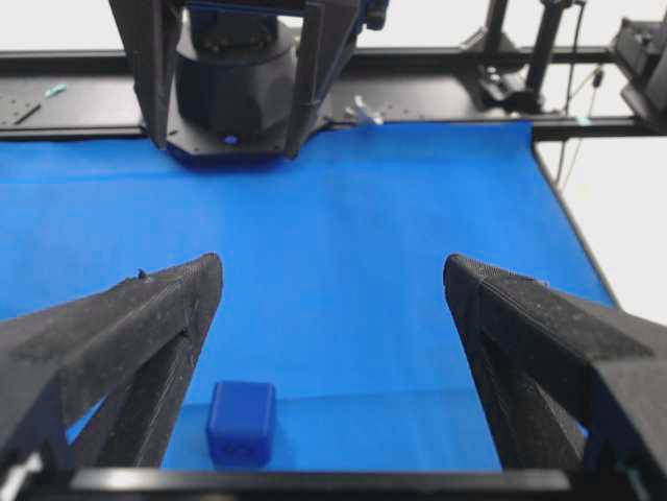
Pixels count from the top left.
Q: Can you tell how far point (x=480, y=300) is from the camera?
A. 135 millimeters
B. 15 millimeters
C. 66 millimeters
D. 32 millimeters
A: A
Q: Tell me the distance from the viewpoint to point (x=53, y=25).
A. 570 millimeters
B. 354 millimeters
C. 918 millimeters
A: C
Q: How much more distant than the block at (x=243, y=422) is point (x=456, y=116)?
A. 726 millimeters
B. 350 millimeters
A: B
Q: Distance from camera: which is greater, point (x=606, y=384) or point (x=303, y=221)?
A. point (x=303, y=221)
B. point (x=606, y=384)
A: A
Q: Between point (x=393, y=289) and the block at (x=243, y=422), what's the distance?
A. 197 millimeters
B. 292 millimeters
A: A
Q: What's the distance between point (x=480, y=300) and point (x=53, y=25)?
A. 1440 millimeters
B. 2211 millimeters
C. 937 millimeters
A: C
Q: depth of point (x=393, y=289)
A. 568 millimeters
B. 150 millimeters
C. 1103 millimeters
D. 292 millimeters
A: A
